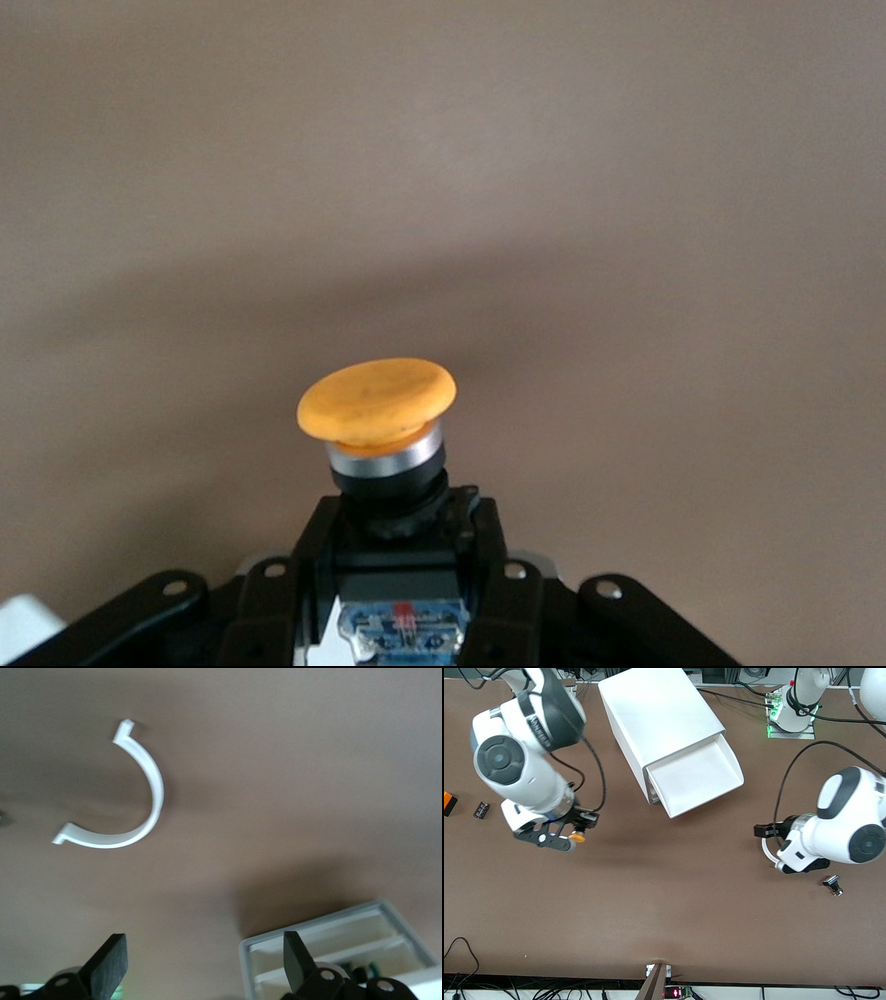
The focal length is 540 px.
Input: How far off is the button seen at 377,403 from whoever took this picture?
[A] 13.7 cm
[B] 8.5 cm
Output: [A]
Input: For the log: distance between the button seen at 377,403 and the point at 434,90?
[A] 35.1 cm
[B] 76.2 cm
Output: [A]
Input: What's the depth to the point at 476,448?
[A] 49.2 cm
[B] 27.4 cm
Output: [A]
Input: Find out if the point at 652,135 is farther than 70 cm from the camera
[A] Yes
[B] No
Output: [B]
